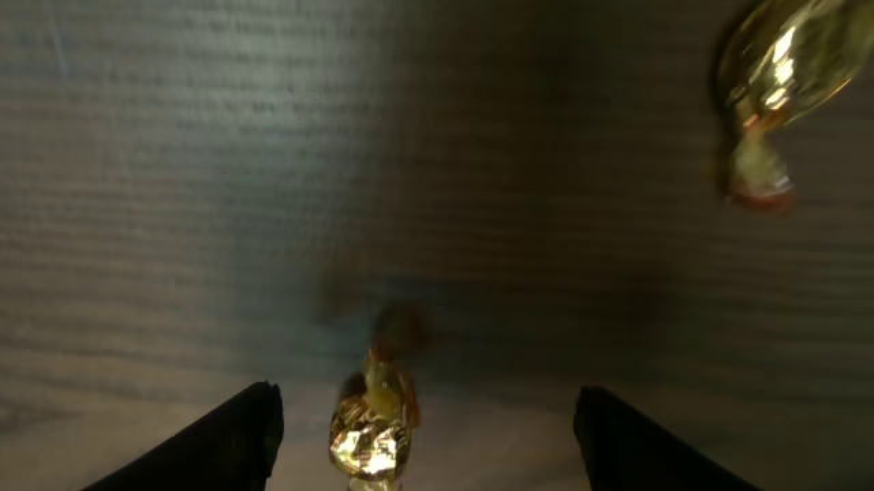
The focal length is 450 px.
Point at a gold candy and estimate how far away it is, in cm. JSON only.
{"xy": [799, 45], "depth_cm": 8.2}
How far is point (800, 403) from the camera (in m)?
0.124
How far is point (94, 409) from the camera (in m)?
0.120
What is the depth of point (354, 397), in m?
0.111
